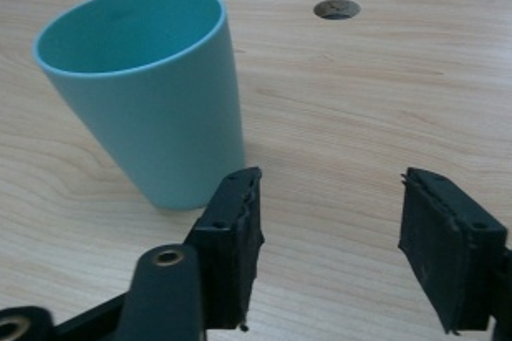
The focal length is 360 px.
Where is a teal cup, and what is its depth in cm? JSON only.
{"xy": [135, 52], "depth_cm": 20.8}
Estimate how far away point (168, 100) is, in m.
0.15
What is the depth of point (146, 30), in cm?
20.5
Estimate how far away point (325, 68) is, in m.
0.31
